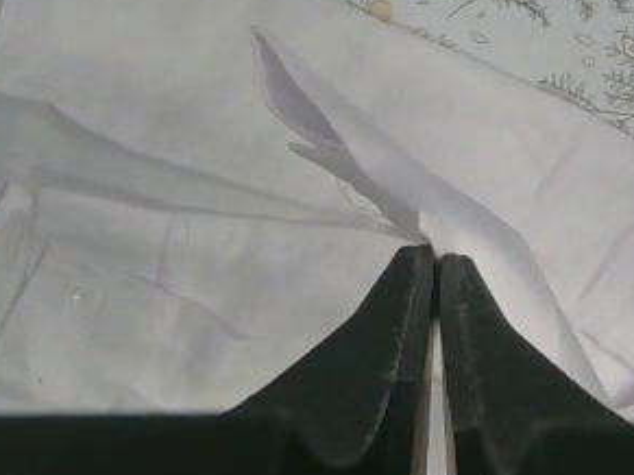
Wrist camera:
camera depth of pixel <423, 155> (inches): 16.2
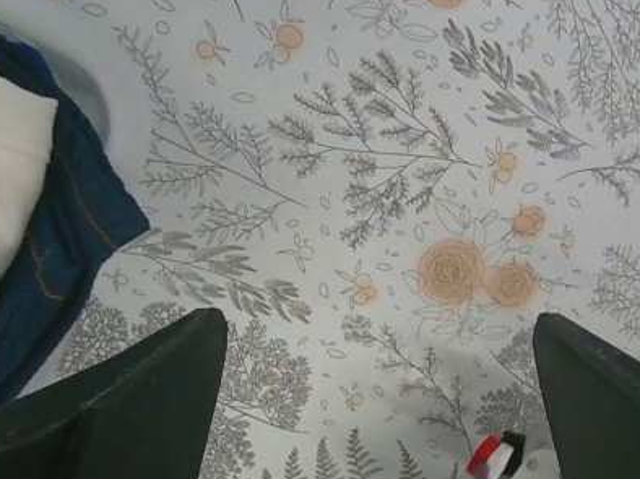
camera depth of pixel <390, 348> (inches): 14.6
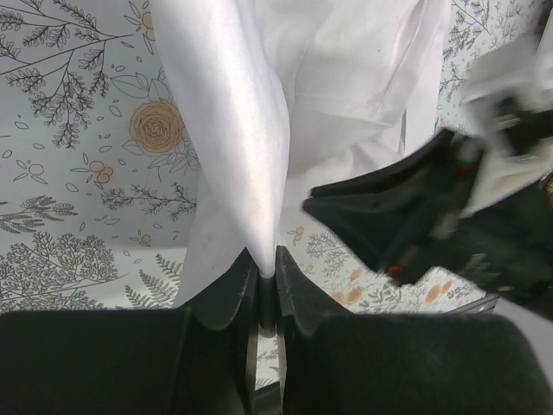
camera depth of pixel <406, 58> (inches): 12.5
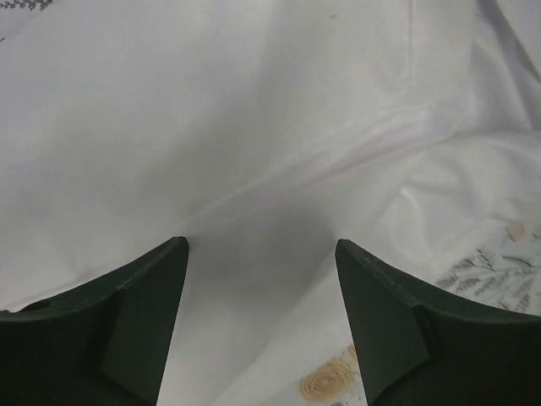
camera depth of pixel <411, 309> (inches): 3.0
